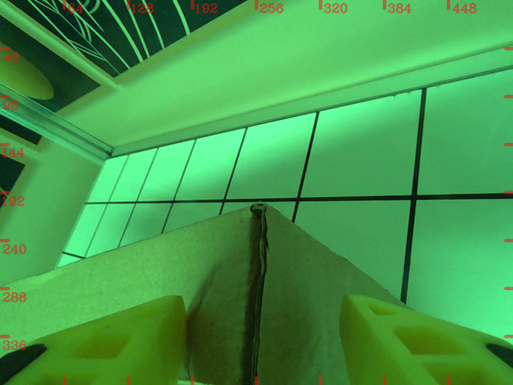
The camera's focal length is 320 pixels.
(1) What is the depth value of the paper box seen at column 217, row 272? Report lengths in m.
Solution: Approximately 0.090 m
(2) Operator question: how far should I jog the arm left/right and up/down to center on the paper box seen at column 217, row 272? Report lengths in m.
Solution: Left by 0.013 m, then up by 0.012 m
